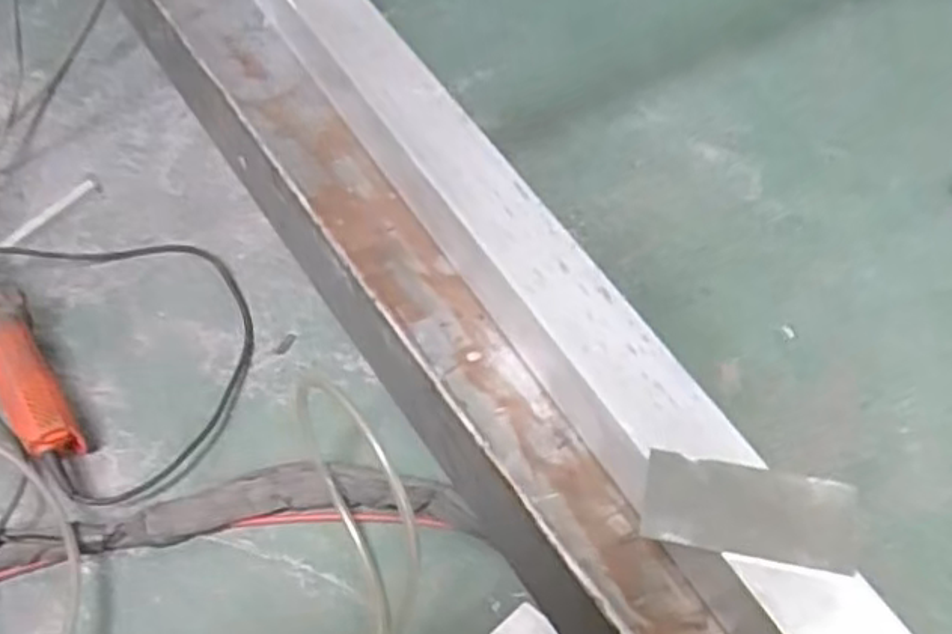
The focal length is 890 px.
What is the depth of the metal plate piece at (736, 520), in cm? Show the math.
Edges: (643, 492), (859, 531)
Real span ≈ 10.9 cm
Span in pixels = √((859 − 643)² + (531 − 492)²) = 219 px
Distance from the camera = focal length × real span / span in pixels = 890 × 10.9 / 219 = 44.3 cm
